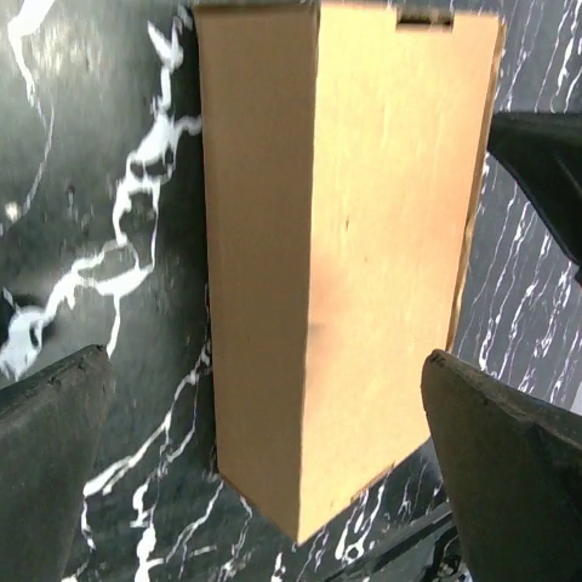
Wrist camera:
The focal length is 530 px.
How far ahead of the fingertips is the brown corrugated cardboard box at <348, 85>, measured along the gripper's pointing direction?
Approximately 46 mm.
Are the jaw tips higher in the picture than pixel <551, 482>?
Yes.
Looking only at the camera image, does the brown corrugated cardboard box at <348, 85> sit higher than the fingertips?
Yes.
